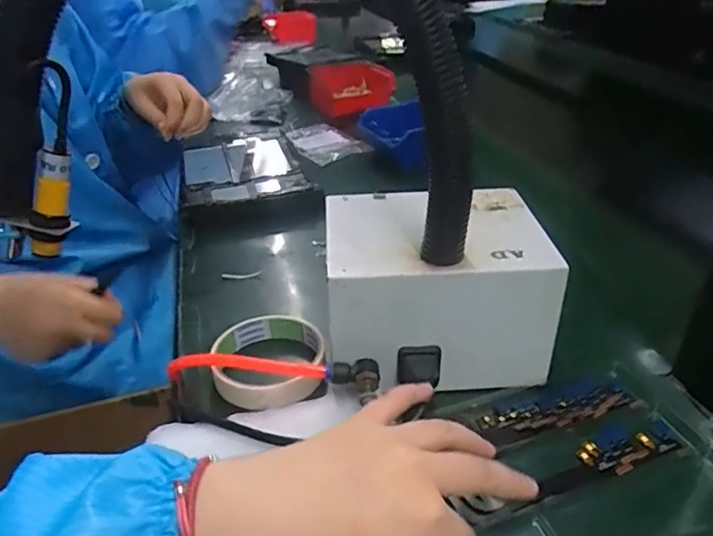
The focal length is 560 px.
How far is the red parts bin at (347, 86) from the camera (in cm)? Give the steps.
Edges: (308, 94), (396, 84)
True span ≈ 16.6 cm
Span in pixels = √((396 - 308)² + (94 - 84)²) = 89 px
Distance from the camera = focal length × true span / span in pixels = 560 × 16.6 / 89 = 104.4 cm
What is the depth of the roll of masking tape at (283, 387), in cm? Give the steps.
Edges: (210, 351), (325, 351)
True span ≈ 8.8 cm
Span in pixels = 325 - 210 = 115 px
Distance from the camera = focal length × true span / span in pixels = 560 × 8.8 / 115 = 42.9 cm
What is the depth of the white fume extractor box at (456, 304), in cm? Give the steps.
Edges: (326, 273), (569, 273)
True span ≈ 18.6 cm
Span in pixels = 569 - 326 = 243 px
Distance from the camera = focal length × true span / span in pixels = 560 × 18.6 / 243 = 42.9 cm
